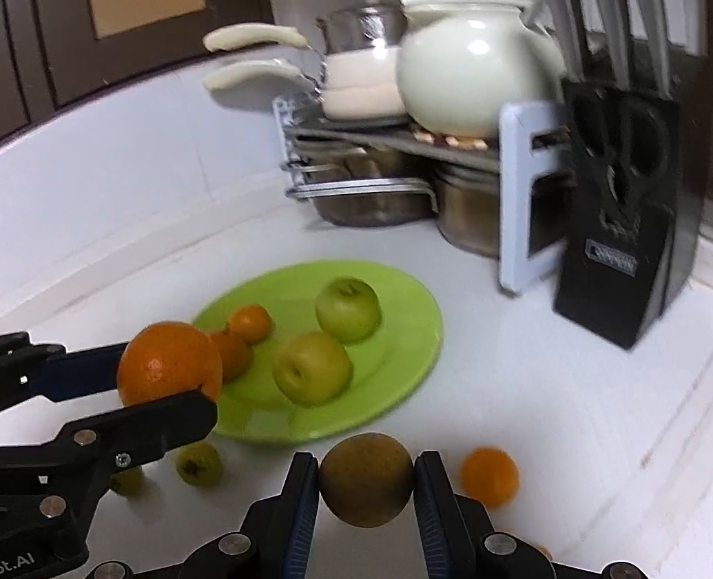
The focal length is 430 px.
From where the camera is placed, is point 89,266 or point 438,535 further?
point 89,266

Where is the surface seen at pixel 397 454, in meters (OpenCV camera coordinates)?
(0.011, 0.045, 0.110)

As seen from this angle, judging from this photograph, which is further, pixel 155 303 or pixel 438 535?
pixel 155 303

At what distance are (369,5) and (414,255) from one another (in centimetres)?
30.9

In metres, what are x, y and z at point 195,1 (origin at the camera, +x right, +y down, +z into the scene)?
(-0.245, -0.455, 0.513)

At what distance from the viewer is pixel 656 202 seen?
0.752 ft

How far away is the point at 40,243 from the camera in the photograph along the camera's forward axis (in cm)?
46.1

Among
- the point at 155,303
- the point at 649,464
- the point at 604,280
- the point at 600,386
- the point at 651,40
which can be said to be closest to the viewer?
the point at 651,40

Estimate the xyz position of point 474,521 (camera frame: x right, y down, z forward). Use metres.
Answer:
(0.026, 0.050, 0.080)

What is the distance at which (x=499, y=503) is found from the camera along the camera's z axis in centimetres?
19.0

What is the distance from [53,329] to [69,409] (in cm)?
20.0

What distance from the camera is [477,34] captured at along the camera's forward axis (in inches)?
11.13

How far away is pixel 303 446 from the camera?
0.257 metres

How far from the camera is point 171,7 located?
1.636ft

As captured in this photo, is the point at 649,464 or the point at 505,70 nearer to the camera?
the point at 649,464

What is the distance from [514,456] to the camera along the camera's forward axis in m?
0.228

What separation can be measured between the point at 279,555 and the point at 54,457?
0.065 m

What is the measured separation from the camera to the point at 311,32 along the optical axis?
1.830 ft

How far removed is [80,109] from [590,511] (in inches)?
25.96

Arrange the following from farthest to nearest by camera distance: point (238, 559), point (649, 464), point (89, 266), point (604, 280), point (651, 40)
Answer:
1. point (89, 266)
2. point (604, 280)
3. point (649, 464)
4. point (651, 40)
5. point (238, 559)

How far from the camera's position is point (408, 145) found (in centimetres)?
37.7

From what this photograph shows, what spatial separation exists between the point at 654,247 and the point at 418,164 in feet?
0.963

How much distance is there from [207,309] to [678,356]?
41.8 cm
